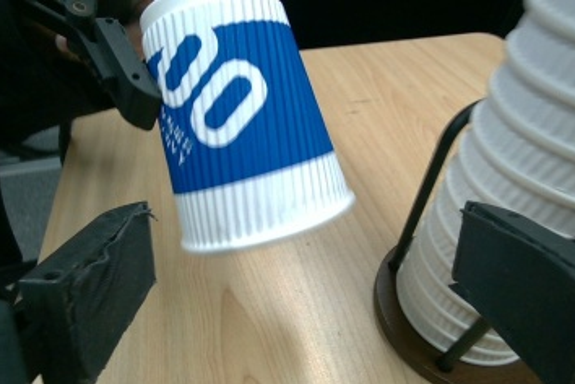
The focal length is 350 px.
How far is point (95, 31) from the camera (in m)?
0.136
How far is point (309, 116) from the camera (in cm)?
13.0
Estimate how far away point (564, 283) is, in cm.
6.1
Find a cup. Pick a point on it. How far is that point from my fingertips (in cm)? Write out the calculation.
Where the fingertips would meet: pixel (300, 215), depth ≈ 11.2 cm
Cup: pixel (259, 186), depth ≈ 12.2 cm
Forward = object depth - fingertip depth = 12.2 - 11.2 = 1.0 cm
Right of the fingertips ≈ -1.3 cm
Down from the fingertips ≈ -1.0 cm
Total distance = √(forward² + right² + down²) = √(1.0² + (-1.3)² + (-1.0)²) = 1.9 cm
